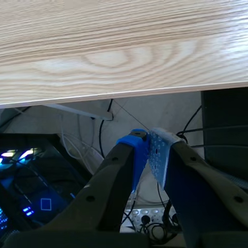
<question>Quick one: pixel x=204, y=133 nearer the lens than the lit PC case near x=17, y=175? Answer yes or no.</question>
<answer>yes</answer>
<question>Quick one: pixel x=177, y=48 nearer the lens than pixel x=127, y=106? Answer yes or no.</question>
<answer>yes</answer>
<question>Quick one: pixel x=208, y=54 nearer the lens than pixel x=3, y=77? Answer yes or no.</question>
<answer>yes</answer>
<question>Quick check: how far is pixel x=101, y=92 from the lit PC case near x=17, y=175? In centimetres, please.</question>
<answer>Close to 80.2 cm.</answer>
<question>Give the depth of pixel x=101, y=92 relative to the camera. In centimetres, please.</question>
<answer>Depth: 16.4 cm.</answer>
<question>How far does the camera sit from pixel x=15, y=43? In centimetres, please.</question>
<answer>Estimated at 18.8 cm.</answer>
